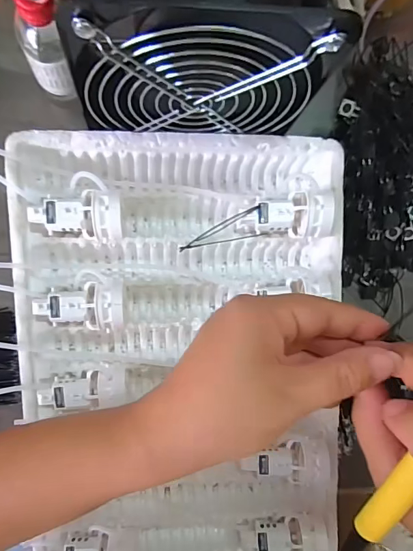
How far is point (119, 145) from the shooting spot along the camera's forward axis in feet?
0.99

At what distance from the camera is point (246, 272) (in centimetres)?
34.3

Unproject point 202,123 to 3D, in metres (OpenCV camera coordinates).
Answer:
(-0.004, -0.099, 0.298)

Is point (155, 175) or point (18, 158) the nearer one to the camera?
point (18, 158)

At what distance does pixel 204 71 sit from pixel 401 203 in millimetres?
204

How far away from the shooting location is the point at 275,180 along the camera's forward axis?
0.35m

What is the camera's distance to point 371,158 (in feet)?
1.16

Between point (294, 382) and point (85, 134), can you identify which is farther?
point (85, 134)

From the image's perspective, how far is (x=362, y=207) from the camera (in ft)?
1.17

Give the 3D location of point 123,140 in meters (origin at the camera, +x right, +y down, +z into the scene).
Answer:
(-0.060, -0.089, 0.300)

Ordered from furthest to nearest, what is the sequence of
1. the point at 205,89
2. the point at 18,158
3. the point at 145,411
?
the point at 18,158
the point at 205,89
the point at 145,411

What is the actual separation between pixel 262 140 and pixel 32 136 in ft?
0.54

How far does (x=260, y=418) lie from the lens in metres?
0.17

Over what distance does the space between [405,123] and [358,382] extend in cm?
25.6

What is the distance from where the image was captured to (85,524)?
0.29 meters

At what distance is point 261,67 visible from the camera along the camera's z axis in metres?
0.24

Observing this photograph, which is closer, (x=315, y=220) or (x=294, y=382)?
(x=294, y=382)

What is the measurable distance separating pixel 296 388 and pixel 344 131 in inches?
10.26

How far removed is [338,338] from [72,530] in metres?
0.26

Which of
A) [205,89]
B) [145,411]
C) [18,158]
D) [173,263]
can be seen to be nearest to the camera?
[145,411]

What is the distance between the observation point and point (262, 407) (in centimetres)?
17.4

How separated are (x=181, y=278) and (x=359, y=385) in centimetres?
16.6

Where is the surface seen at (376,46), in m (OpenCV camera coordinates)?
(0.134, -0.174, 0.362)
